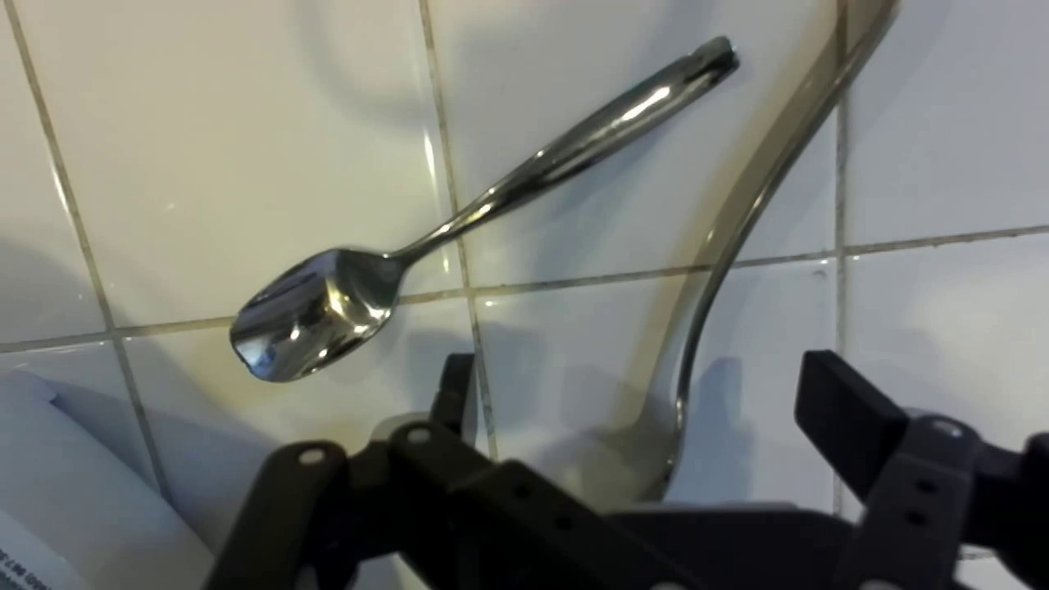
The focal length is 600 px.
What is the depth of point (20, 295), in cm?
18.9
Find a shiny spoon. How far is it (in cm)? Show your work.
Pixel: (316, 315)
Edges: (239, 358), (737, 59)
Size in pixels = √((737 - 239)² + (358 - 59)²) = 581 px
Real size ≈ 16.4 cm
Depth = focal length × real size / size in pixels = 600 × 16.4 / 581 = 16.9 cm
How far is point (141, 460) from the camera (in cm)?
20.5
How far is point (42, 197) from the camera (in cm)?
18.1
